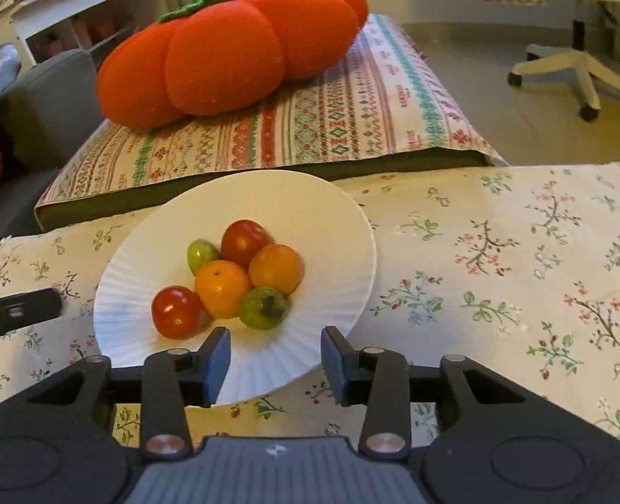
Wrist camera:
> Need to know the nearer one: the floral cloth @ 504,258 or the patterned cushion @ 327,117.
the floral cloth
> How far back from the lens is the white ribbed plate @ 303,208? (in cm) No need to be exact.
~29 cm
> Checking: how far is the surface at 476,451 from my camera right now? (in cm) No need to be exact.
~5 cm
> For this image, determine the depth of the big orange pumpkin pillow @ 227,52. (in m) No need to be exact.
~0.30 m
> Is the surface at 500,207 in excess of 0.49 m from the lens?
no
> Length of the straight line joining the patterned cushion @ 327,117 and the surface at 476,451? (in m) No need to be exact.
~0.33 m
